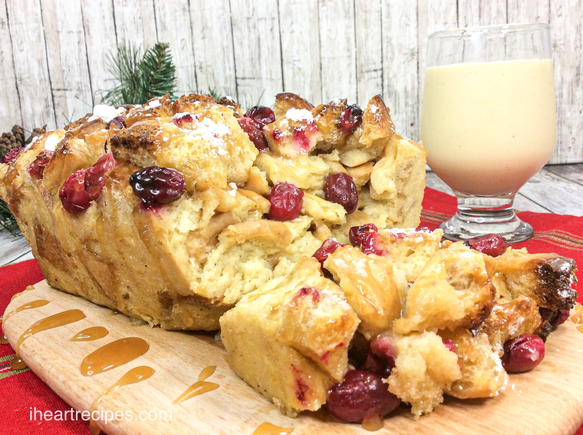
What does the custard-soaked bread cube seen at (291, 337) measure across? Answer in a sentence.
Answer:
A grasp on the custard-soaked bread cube seen at (291, 337) requires a jaw opening of about 4.0 cm.
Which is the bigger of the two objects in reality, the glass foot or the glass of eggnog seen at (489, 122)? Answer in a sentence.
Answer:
When the glass foot is compared to the glass of eggnog seen at (489, 122), the one with the greater longest dimension is the glass of eggnog.
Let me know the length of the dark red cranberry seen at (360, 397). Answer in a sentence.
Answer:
At full length, the dark red cranberry seen at (360, 397) measures close to 2.1 cm.
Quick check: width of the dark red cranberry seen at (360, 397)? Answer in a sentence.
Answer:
The physical width of the dark red cranberry seen at (360, 397) comes out to 1.5 cm.
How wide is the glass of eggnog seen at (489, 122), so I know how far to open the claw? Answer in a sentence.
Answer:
The physical width of the glass of eggnog seen at (489, 122) comes out to 7.0 cm.
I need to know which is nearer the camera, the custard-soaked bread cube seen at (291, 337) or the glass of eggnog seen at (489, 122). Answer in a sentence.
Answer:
Of the custard-soaked bread cube seen at (291, 337) and the glass of eggnog seen at (489, 122), the camera is closer to the custard-soaked bread cube.
